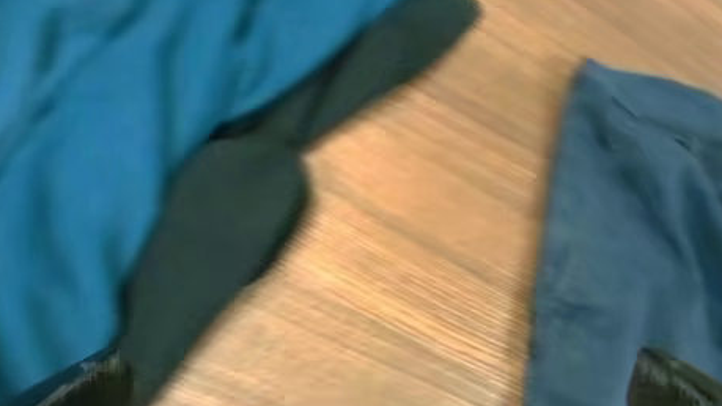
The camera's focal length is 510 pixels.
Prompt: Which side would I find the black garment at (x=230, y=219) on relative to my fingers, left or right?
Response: left

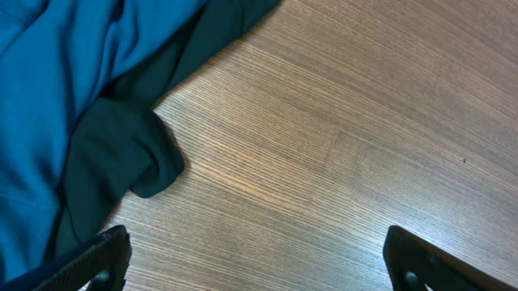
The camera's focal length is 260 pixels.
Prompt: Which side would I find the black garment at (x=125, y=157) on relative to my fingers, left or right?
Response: left

